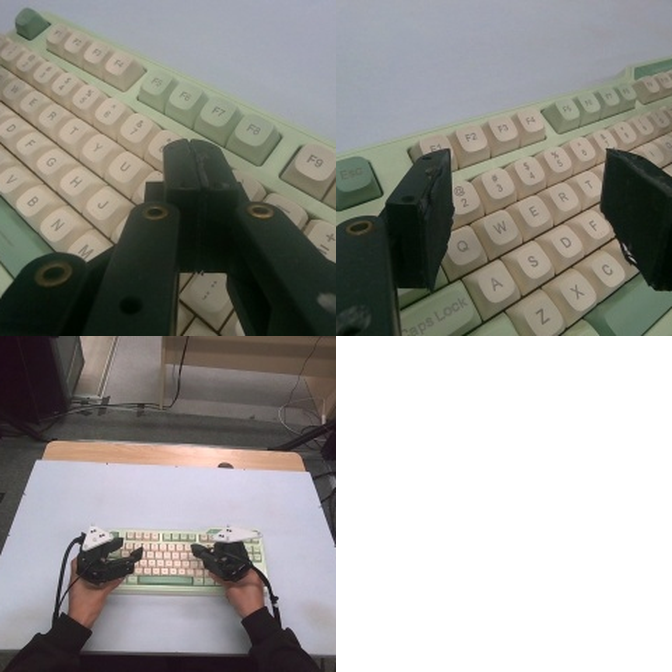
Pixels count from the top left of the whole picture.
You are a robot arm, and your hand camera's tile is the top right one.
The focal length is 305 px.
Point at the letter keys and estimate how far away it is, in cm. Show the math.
Pixel: (529, 230)
Edges: (523, 200), (541, 233)
Size in pixels = √((541 − 523)² + (233 − 200)²) = 38 px
True size ≈ 1.7 cm
Distance = focal length × true size / size in pixels = 305 × 1.7 / 38 = 13.6 cm
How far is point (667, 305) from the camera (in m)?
0.132
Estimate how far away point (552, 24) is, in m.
0.329
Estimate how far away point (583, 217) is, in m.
0.146
